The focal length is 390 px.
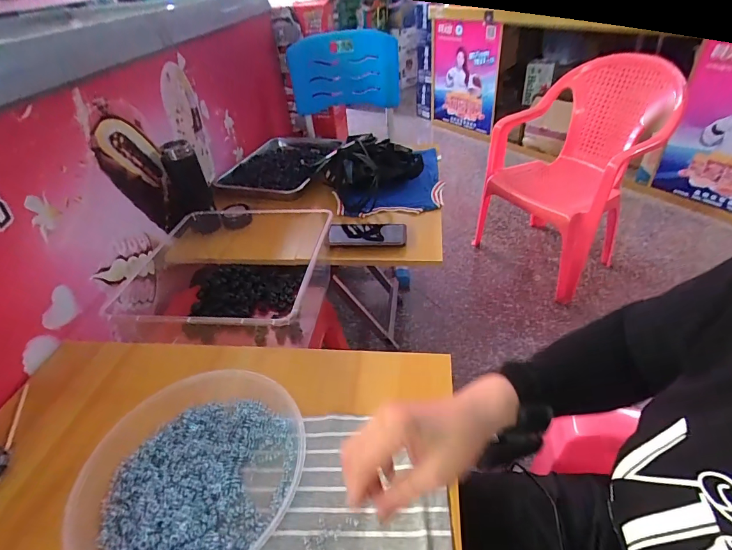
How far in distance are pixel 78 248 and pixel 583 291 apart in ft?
4.88

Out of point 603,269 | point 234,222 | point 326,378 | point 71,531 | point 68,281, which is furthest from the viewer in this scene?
point 603,269

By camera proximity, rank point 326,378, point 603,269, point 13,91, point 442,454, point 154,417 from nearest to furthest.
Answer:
point 442,454
point 154,417
point 326,378
point 13,91
point 603,269

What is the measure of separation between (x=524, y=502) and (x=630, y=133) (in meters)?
1.31

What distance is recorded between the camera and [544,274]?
1.50 m

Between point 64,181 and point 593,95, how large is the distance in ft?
5.19

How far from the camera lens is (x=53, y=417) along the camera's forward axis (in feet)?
1.65

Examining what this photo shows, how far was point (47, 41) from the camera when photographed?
3.147 feet

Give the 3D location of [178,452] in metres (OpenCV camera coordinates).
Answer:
(-0.209, 0.198, 0.436)

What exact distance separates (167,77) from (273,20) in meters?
0.67

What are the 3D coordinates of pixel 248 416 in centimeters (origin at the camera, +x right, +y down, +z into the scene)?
(-14.0, 16.8, 46.2)

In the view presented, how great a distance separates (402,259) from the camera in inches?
30.53

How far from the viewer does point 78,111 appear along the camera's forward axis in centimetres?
63.8

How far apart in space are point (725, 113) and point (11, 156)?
2216mm

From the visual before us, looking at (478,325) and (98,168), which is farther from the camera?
(478,325)

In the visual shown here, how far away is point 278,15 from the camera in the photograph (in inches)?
52.93

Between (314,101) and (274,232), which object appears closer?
(274,232)

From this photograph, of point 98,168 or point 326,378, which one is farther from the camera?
point 98,168

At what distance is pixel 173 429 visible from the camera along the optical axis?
458 mm

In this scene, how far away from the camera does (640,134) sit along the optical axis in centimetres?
124.8

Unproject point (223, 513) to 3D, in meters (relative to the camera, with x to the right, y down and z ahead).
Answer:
(-0.139, 0.233, 0.381)

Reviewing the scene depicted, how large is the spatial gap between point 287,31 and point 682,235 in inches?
71.01

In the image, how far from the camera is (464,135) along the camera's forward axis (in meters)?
2.61
